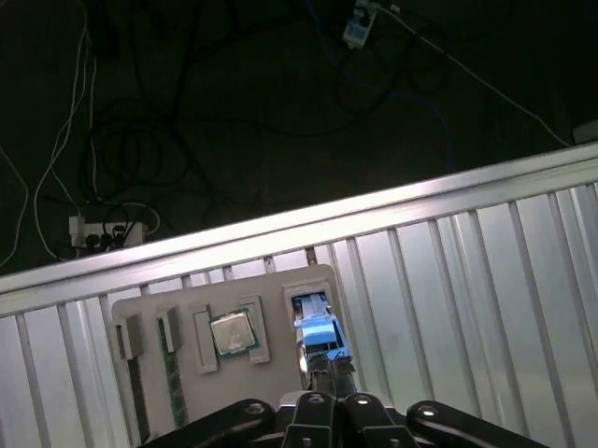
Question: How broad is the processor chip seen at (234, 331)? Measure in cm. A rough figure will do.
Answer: About 4 cm.

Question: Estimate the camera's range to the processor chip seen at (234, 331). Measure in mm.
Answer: Approximately 321 mm.

